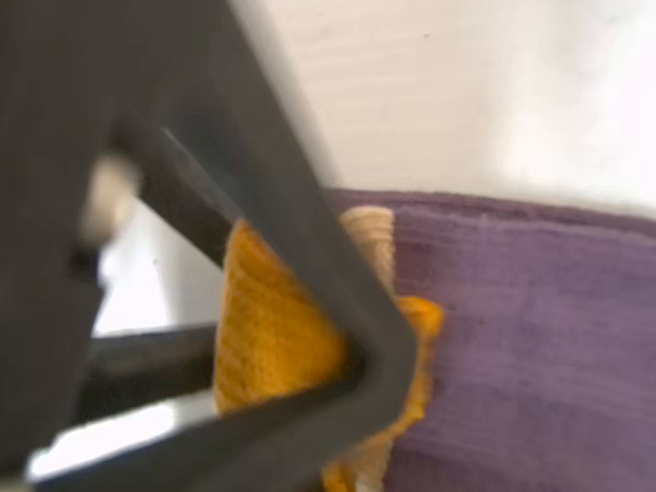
depth of pixel (189, 270) relative to pixel (152, 369), how much more

33 millimeters.

Estimate the real-world distance between pixel (342, 146) and pixel (152, 369).

61 millimeters.

What is the Euclidean distance between pixel (132, 319) and pixel (467, 88)?

101 millimeters.

Give me the direct distance from pixel (366, 97) to pixel (431, 164).

20 millimeters.

Is pixel (467, 88) farther from the camera than pixel (132, 319)?

No.

Could you estimate how far pixel (342, 146) is from the camera?

101 millimeters.

